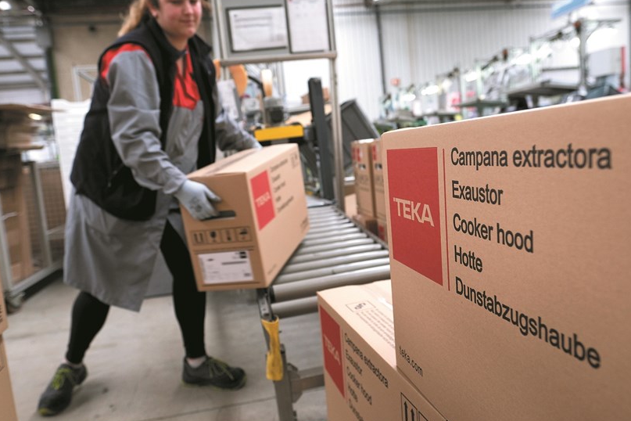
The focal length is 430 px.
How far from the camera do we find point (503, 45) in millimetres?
9710

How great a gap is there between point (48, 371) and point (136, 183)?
1297 millimetres

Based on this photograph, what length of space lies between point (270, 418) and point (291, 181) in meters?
0.91

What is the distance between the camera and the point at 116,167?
149 cm

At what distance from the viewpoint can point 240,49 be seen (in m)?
2.46

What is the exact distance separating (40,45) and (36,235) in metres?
5.07

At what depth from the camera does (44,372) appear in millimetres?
2114

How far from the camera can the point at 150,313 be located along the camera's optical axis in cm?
281

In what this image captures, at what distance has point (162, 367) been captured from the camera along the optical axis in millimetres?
2051

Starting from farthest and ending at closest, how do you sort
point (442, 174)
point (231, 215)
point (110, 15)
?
point (110, 15) → point (231, 215) → point (442, 174)

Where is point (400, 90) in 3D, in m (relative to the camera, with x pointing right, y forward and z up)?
(1.70, 8.63, 2.39)

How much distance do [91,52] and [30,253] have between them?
5.84m

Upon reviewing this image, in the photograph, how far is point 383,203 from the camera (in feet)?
6.35

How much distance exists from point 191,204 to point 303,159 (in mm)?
2971

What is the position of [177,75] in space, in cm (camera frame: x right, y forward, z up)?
(-49, 153, 48)

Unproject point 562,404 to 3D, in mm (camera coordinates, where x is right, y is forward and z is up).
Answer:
(223, 393, -176)

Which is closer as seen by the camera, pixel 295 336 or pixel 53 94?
pixel 295 336

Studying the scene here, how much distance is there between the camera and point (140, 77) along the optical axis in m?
1.38

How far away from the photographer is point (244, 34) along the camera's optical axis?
245cm

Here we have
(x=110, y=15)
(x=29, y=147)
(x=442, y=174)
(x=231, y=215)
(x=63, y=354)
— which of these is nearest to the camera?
(x=442, y=174)

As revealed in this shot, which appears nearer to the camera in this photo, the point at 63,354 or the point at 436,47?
the point at 63,354

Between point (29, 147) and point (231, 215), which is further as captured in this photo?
point (29, 147)

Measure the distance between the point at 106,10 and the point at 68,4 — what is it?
646 millimetres
